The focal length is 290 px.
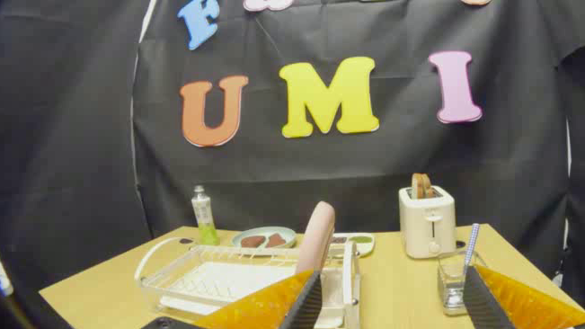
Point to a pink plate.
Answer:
[317, 235]

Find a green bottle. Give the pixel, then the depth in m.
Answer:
(203, 214), 0.883 m

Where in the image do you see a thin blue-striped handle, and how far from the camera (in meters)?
(472, 244), 0.436 meters

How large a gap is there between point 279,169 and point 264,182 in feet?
0.269

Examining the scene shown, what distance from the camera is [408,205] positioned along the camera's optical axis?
63.9 cm

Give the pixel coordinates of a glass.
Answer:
[453, 285]

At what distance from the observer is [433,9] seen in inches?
34.50

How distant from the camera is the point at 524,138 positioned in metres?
0.787

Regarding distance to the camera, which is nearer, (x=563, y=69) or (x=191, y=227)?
(x=563, y=69)

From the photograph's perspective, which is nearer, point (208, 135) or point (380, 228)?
point (380, 228)

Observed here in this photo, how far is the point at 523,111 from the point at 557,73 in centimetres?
25.4

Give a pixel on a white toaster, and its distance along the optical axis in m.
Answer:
[426, 224], 0.615 m

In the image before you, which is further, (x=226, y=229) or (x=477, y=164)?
(x=226, y=229)

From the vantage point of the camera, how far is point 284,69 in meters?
1.056

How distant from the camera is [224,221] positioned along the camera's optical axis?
114.6cm

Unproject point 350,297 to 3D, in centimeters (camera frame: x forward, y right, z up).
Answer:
(38.3, 7.1, -22.5)

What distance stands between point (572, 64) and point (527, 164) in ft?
1.560

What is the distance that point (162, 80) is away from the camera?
117.8 centimetres

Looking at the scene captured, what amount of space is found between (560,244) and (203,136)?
1547 mm

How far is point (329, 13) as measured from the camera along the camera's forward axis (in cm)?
100.2

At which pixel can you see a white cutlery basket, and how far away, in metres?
(351, 295), 0.389 metres

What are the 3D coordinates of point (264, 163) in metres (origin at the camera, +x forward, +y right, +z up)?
(1.089, -0.106, 0.005)

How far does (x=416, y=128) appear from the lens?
92.7cm
